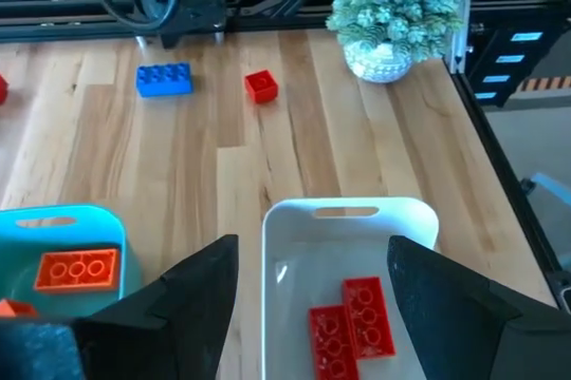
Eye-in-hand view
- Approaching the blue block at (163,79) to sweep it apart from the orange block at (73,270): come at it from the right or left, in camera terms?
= left
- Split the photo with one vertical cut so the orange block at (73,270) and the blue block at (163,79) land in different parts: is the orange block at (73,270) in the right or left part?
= left
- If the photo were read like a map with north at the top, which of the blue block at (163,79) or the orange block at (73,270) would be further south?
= the orange block
